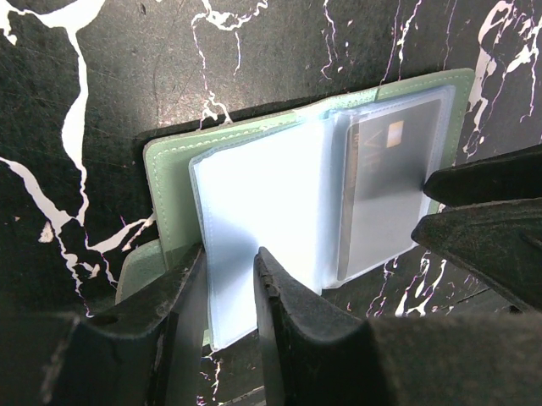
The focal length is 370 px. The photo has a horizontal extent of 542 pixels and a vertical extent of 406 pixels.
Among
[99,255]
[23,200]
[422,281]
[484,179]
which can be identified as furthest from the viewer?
[422,281]

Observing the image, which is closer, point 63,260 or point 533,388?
point 533,388

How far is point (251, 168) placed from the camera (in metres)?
0.140

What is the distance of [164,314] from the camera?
0.248ft

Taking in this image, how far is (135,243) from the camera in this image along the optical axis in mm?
135

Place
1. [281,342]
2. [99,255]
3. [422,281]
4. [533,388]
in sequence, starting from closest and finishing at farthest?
[533,388] < [281,342] < [99,255] < [422,281]

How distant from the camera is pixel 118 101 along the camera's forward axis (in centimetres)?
11.0

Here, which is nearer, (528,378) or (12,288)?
(528,378)

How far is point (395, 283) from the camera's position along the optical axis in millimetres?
251

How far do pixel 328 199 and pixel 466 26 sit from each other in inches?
4.00

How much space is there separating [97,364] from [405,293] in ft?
0.836

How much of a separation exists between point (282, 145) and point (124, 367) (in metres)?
0.110

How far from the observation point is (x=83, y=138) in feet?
0.358

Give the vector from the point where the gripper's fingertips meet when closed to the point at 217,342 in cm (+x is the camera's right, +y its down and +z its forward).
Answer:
(-0.7, 4.4, 1.4)

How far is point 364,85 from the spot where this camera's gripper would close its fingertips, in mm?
90

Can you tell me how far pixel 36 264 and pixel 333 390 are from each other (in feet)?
0.375

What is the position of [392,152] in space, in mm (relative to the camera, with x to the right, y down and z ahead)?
(56, -23, 176)

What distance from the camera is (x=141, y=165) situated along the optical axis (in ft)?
0.403

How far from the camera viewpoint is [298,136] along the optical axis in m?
0.147

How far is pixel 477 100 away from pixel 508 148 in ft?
0.198

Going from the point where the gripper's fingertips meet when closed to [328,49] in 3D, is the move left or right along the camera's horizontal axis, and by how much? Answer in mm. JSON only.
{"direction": "right", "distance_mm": 39}

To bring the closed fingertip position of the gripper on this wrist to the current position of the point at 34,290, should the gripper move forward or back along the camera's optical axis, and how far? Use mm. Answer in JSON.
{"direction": "back", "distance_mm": 27}

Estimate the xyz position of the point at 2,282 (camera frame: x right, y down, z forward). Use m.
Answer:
(-0.091, 0.027, 0.114)

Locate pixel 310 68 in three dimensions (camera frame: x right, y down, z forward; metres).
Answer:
(0.015, -0.051, 0.142)

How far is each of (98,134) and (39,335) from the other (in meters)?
0.094

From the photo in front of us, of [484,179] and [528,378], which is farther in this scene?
[484,179]

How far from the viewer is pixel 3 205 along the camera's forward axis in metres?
0.105
